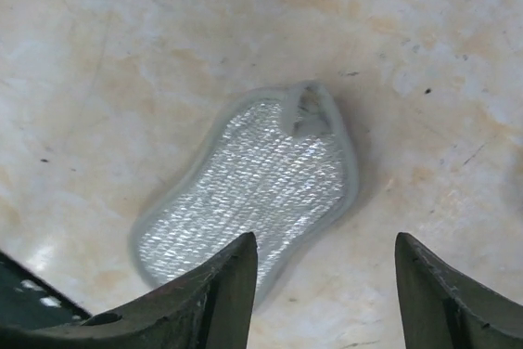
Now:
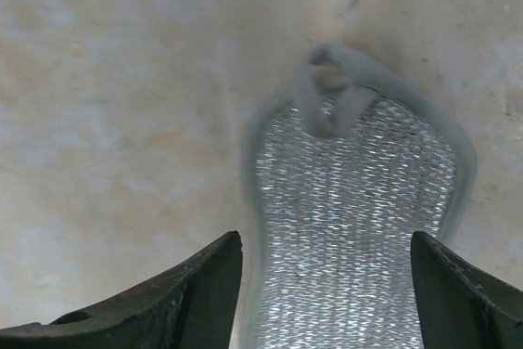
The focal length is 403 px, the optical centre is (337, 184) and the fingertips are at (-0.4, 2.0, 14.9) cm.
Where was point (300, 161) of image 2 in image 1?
[258, 134]
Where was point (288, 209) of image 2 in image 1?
[231, 157]
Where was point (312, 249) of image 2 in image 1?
[228, 191]
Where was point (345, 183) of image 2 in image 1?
[276, 167]
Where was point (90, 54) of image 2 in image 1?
out of view
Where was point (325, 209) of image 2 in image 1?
[254, 171]
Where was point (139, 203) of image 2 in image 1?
[136, 83]
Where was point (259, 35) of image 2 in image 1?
[290, 49]
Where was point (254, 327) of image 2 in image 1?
[153, 219]
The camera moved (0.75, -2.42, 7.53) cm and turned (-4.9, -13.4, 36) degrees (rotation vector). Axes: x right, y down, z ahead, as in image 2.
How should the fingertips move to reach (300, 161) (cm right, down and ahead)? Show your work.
Same point in image 1: (258, 134)
Lens distortion: small
With the camera's turn undone = (258, 134) rotated by (4.9, 13.4, -36) degrees = (323, 129)
Disparity in y = 129 - 161 = -32 px
Pixels from centre = 129 - 184 = -55 px
Depth = (focal length * move down - pixels from centre * move ahead) / disparity = (403 * (-2.42) - (-55) * 7.53) / (-32) = (-975.26 - (-414.15)) / (-32) = -561.11 / (-32) = 17.5 cm
Right of the camera = (x - centre x) * depth / focal length = (300 - 337) * 17.5 / 403 = -1.6 cm
Down from the camera = (y - centre y) * depth / focal length = (161 - 184) * 17.5 / 403 = -1.0 cm
From the fingertips = (right, down, depth) - fingertips = (-1.6, -1.0, 17.5) - (-0.4, 2.0, 14.9) = (-1.2, -3.0, 2.6) cm
Would the fingertips close on that exact spot? no
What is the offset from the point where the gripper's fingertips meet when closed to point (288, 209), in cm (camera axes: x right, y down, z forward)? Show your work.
Same point in image 1: (231, 157)
Lens distortion: small
With the camera's turn undone = (231, 157) rotated by (4.9, 13.4, -36) degrees = (316, 163)
Disparity in y = 163 - 209 = -46 px
Pixels from centre = 163 - 184 = -21 px
Depth = (focal length * move down - pixels from centre * move ahead) / disparity = (403 * (-2.42) - (-21) * 7.53) / (-46) = (-975.26 - (-158.13)) / (-46) = -817.13 / (-46) = 17.8 cm
Right of the camera = (x - centre x) * depth / focal length = (288 - 337) * 17.8 / 403 = -2.2 cm
Down from the camera = (y - centre y) * depth / focal length = (209 - 184) * 17.8 / 403 = 1.1 cm
From the fingertips = (right, down, depth) - fingertips = (-2.2, 1.1, 17.8) - (-0.4, 2.0, 14.9) = (-1.8, -0.9, 2.9) cm
Would the fingertips close on that exact spot? no
